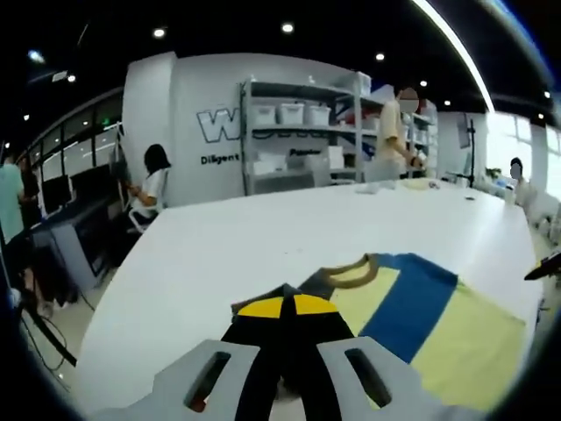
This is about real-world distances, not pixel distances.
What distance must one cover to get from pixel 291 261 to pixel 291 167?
249.4 centimetres

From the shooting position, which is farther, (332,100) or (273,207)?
(332,100)

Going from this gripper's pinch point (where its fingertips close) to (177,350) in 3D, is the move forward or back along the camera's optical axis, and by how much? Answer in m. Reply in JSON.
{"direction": "forward", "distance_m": 0.047}

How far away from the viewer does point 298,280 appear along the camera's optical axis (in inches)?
13.08

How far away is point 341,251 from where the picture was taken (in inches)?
16.58

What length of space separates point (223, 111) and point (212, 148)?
538mm

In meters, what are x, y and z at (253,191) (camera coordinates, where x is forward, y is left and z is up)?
(2.021, 0.336, 0.206)

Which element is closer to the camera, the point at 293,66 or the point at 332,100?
the point at 293,66

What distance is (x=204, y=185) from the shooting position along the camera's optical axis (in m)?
2.366

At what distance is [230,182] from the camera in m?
2.494

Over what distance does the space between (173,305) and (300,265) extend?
0.264m

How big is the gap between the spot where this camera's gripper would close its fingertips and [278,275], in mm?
238

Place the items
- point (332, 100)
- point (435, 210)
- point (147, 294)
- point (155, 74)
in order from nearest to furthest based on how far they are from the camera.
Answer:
point (147, 294) → point (435, 210) → point (155, 74) → point (332, 100)

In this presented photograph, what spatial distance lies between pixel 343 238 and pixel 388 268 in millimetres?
170

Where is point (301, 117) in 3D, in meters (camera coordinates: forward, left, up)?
(1.997, -0.196, 1.085)

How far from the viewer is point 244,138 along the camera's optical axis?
2.351 metres

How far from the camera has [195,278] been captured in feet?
1.102

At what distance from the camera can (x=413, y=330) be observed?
0.177 m

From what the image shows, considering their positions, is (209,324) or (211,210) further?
(211,210)

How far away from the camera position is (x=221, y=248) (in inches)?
17.91

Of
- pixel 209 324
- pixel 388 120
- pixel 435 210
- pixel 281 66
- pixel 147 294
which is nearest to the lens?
pixel 209 324

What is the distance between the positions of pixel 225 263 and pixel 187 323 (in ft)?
0.582

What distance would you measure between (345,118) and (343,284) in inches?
123.49

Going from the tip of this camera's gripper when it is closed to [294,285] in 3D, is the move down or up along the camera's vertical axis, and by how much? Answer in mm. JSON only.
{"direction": "down", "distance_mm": 86}

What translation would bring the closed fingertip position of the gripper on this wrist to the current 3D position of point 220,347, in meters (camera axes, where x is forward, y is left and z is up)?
(-0.073, 0.021, 0.000)

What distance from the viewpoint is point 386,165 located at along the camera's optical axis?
1322 mm

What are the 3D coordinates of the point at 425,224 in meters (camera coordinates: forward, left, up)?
(0.508, -0.488, -0.050)
